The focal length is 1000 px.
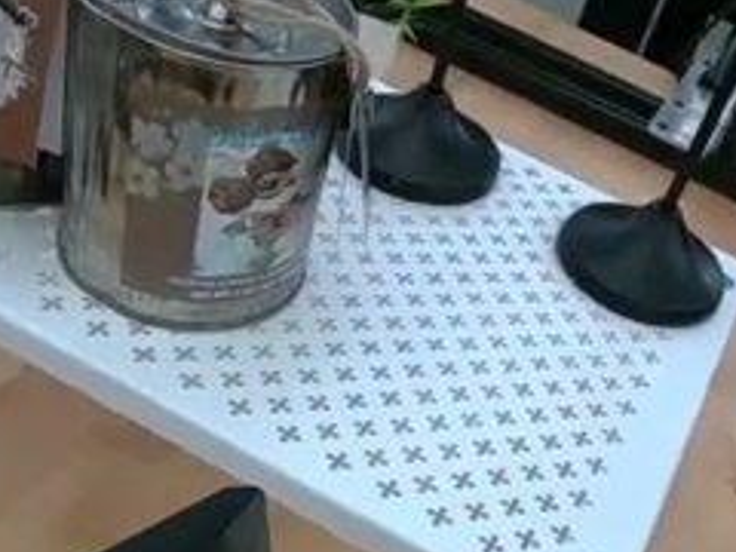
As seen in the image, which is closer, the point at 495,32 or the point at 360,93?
the point at 360,93

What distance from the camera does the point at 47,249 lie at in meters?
0.321

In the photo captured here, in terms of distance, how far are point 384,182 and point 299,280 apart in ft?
0.252

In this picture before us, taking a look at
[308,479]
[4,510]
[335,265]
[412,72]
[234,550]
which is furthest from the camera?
[412,72]

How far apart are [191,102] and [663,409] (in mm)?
178

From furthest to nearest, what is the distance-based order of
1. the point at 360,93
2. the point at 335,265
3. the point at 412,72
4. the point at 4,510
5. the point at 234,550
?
the point at 412,72, the point at 4,510, the point at 335,265, the point at 360,93, the point at 234,550

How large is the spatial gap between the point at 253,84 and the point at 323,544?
227 mm

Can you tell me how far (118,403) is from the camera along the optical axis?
290mm

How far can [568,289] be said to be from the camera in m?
0.366

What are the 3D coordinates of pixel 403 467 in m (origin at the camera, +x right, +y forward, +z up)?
(0.011, 0.280, -0.054)

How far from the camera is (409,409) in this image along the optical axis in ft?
0.980

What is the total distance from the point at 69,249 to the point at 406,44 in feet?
1.779

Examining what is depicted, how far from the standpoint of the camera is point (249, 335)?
0.311 meters

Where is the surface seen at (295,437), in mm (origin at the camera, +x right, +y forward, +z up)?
(-19, 282, -45)

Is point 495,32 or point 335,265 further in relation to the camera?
point 495,32

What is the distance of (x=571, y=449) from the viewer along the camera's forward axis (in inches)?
11.78

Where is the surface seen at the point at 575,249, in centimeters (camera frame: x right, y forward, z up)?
(7.9, 37.3, 1.0)

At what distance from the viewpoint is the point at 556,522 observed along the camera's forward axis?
10.83 inches

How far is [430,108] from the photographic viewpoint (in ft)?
1.312

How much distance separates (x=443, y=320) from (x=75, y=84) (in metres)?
0.134

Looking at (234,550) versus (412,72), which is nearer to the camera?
(234,550)

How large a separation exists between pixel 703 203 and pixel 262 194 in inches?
20.87

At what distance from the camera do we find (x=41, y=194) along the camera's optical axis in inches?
13.10
